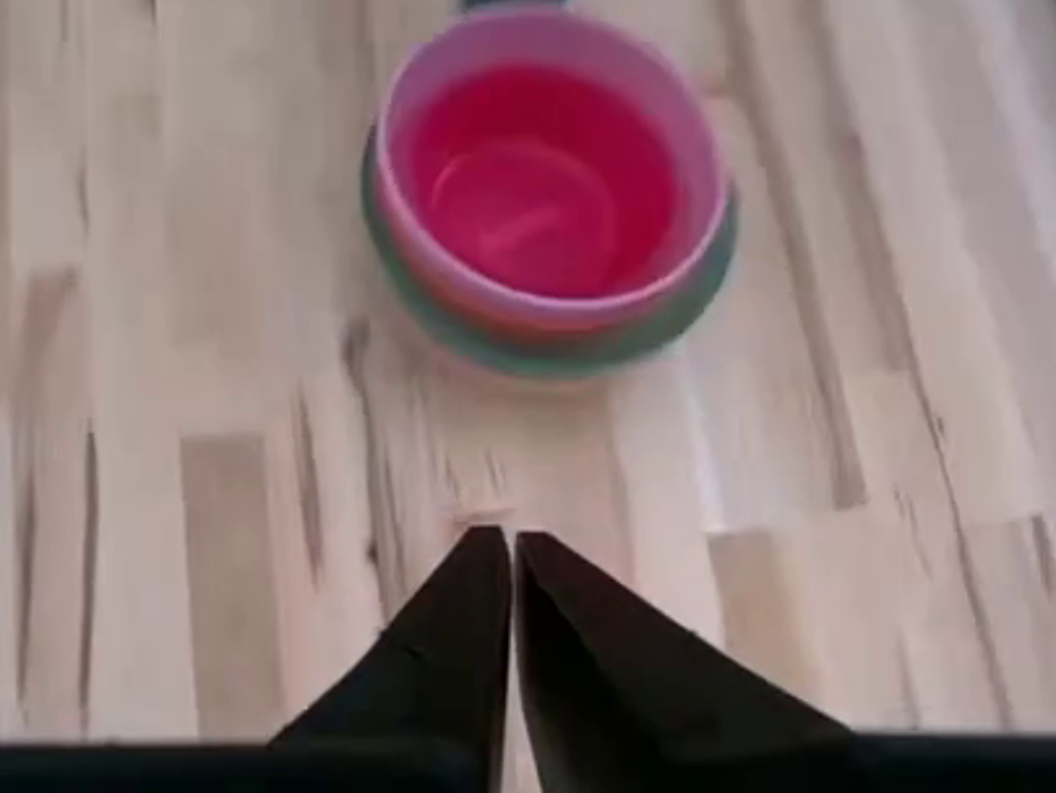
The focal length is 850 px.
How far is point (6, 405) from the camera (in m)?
0.444
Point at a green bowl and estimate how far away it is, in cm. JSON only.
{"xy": [564, 361], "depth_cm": 35.9}
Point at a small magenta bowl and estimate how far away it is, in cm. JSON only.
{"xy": [551, 176], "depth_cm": 41.8}
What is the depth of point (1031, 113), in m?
0.481
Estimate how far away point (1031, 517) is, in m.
0.430
